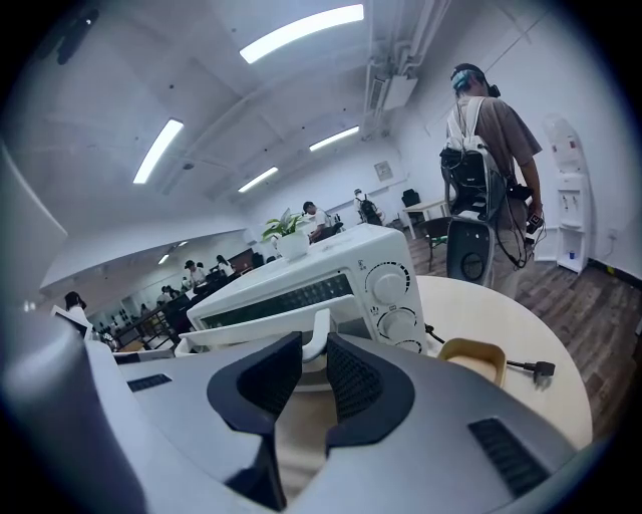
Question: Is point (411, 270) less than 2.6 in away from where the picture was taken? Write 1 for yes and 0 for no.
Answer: 0

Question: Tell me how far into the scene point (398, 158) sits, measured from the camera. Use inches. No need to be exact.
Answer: 147

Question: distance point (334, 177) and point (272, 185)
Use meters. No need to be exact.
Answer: 1.94

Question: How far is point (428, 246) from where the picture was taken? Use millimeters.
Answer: 2522

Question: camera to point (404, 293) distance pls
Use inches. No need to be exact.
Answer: 6

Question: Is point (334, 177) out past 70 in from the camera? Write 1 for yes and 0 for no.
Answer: 1

